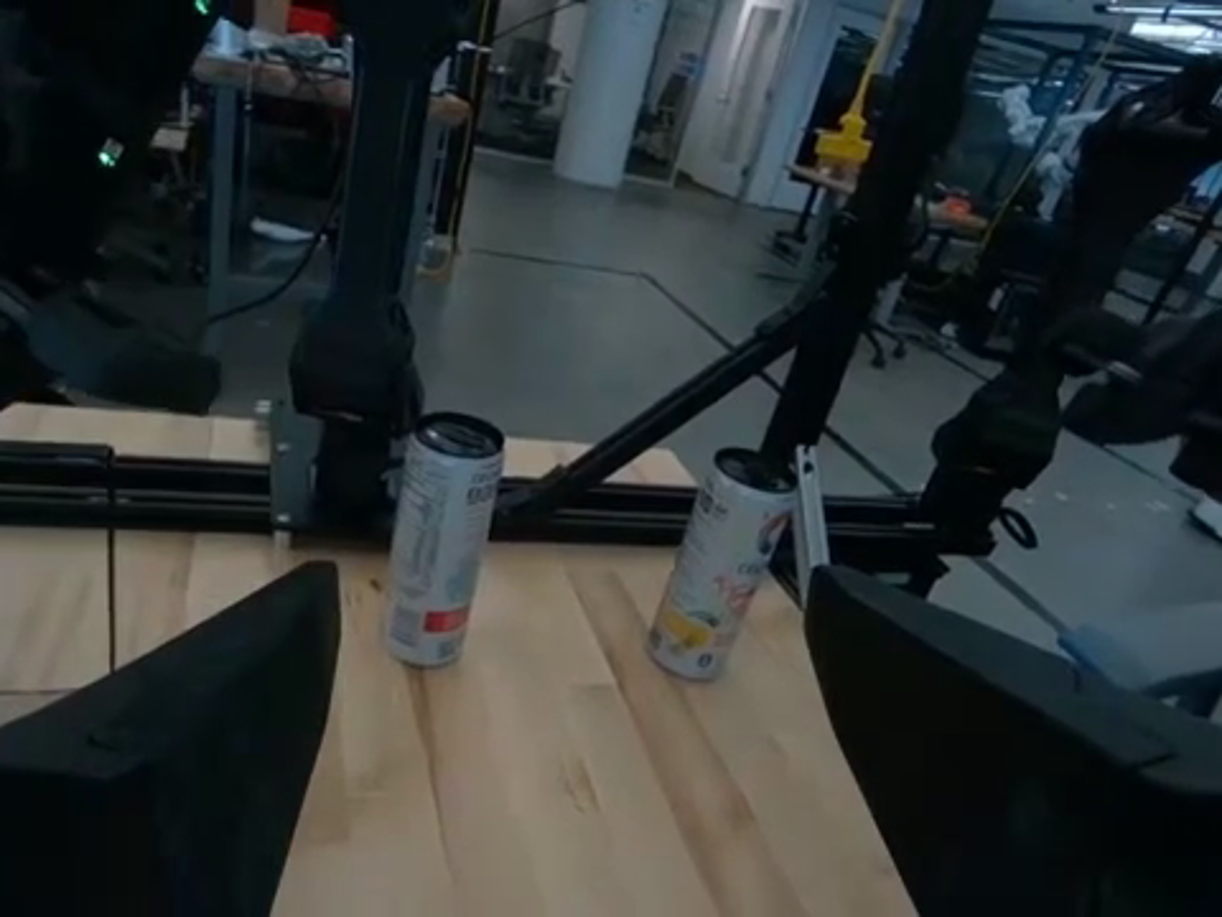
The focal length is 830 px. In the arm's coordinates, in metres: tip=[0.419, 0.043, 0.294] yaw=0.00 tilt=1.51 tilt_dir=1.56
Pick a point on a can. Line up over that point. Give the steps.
Can: at (454, 447)
Where the gripper would land: below the picture
Offset right in the picture ≈ -0.031 m
Offset up in the picture ≈ 0.339 m
Picture right, in the arm's axes = (cos(yaw), sin(yaw)) = (cos(0.00), sin(0.00)) = (1.000, 0.000)
Picture up, in the arm's axes = (-sin(yaw), cos(yaw)) = (0.000, 1.000)
Move = offset right × picture right + offset up × picture up = -0.031 × (1.000, 0.000) + 0.339 × (0.000, 1.000) = (-0.031, 0.339) m
Goal = tip + move = (0.419, 0.043) + (-0.031, 0.339) = (0.388, 0.382) m
Length of the move = √((-0.031)² + 0.339²) = 0.340 m
Already lined up (within 0.02 m)? 0.340 ≥ 0.02, so no
